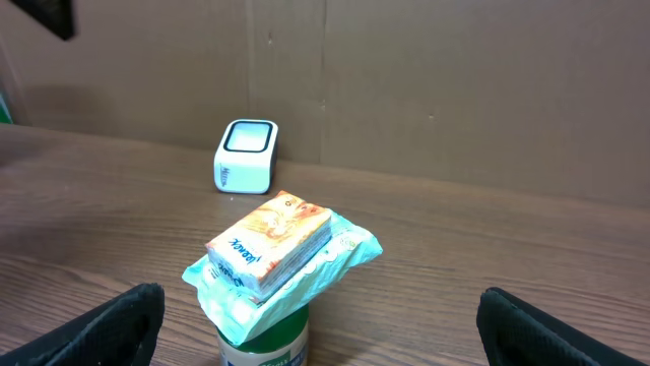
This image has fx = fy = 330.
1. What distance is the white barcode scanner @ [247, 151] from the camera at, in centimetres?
I'd estimate 53cm.
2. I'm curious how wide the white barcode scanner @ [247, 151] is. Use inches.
Somewhere near 4in.
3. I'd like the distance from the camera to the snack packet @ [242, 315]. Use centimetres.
I'd estimate 19cm.
